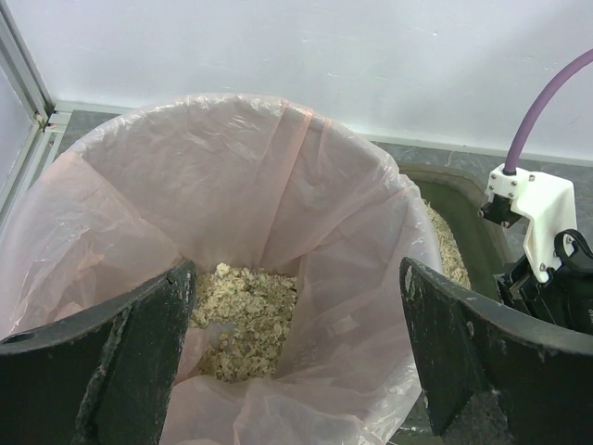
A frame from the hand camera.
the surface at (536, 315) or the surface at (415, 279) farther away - the surface at (536, 315)
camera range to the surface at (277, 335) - 16.7 inches
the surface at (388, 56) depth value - 22.6 inches
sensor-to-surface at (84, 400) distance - 2.9 inches
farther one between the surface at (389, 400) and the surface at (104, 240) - the surface at (104, 240)
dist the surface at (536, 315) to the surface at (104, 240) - 11.5 inches
